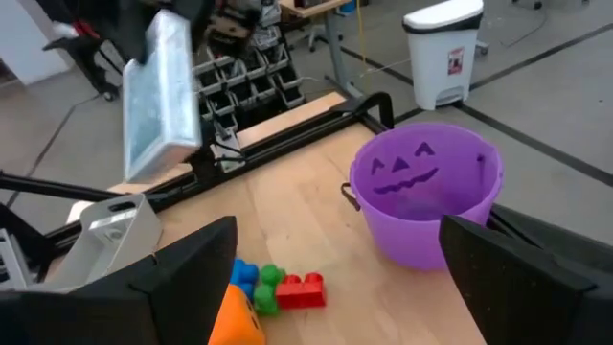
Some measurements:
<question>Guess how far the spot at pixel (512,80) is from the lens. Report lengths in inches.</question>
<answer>87.9 inches</answer>
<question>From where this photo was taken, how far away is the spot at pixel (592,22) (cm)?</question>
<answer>257.0 centimeters</answer>
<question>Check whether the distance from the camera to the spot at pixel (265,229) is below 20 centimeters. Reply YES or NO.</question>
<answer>NO</answer>
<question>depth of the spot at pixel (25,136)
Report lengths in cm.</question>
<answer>360.2 centimeters</answer>
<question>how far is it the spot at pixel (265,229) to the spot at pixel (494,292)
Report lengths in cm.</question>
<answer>48.7 centimeters</answer>
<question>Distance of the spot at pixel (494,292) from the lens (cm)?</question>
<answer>7.9 centimeters</answer>
